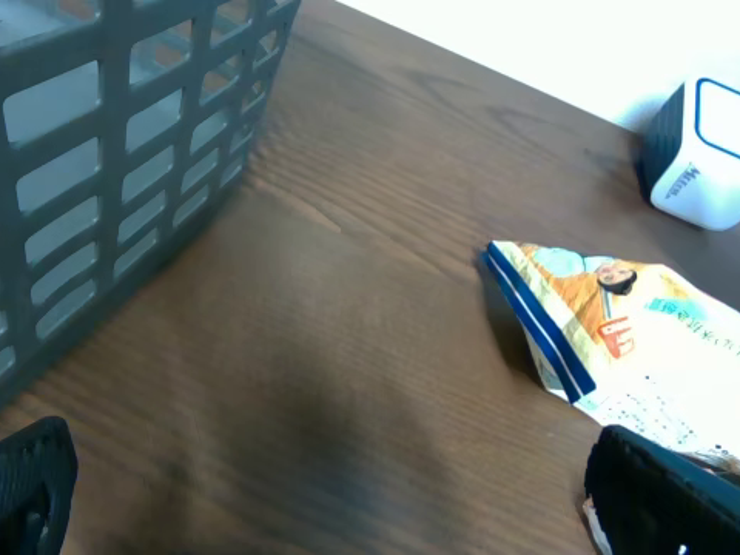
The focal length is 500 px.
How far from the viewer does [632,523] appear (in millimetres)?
83

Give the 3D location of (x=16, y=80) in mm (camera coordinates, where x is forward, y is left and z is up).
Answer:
(97, 72, 40)

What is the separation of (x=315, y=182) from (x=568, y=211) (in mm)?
217

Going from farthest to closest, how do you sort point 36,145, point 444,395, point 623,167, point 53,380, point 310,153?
1. point 623,167
2. point 310,153
3. point 444,395
4. point 53,380
5. point 36,145

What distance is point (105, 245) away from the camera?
176mm

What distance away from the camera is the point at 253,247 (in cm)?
28.5

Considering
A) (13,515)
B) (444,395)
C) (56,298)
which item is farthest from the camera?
(444,395)

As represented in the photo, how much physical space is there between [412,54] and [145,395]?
43.8 centimetres

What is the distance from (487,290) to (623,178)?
0.257 metres

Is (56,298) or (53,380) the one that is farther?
(53,380)

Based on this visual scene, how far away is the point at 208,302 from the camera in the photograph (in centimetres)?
25.2

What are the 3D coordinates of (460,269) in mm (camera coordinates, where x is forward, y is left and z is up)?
(333, -59, 6)

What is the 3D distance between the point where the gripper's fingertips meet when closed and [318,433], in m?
0.140

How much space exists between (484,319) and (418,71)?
0.975 feet

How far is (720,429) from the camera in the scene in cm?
24.0

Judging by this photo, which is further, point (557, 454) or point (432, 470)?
point (557, 454)

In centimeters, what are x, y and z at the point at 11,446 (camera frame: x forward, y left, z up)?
(7.0, 5.2, -2.5)

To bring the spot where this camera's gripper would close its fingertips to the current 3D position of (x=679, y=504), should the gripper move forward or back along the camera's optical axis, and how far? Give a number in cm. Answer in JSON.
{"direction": "back", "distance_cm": 2.2}

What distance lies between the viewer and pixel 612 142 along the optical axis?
53.8cm

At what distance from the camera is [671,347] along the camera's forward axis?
24.0cm

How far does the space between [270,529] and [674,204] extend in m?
0.449

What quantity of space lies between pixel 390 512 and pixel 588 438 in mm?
128

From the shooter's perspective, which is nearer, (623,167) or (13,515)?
(13,515)

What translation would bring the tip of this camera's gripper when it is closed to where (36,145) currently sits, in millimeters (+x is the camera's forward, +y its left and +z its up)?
(18, 73, 65)

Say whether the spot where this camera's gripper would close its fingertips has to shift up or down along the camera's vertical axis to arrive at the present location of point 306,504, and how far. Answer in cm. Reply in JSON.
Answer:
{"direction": "down", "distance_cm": 6.1}

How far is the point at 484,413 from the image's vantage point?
0.877ft

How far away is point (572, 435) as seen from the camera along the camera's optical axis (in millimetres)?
278
